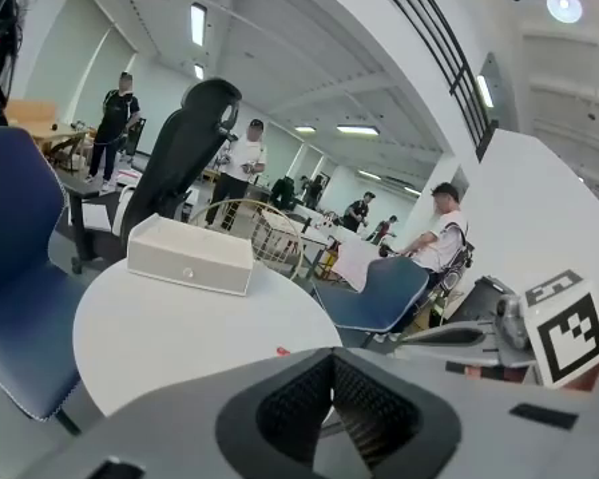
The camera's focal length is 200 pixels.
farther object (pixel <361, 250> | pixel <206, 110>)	Pixel <361, 250>
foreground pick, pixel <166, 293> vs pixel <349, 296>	Pixel <166, 293>
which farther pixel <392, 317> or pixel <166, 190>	Pixel <392, 317>
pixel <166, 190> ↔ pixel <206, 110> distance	13.9 inches
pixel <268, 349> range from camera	12.7 inches
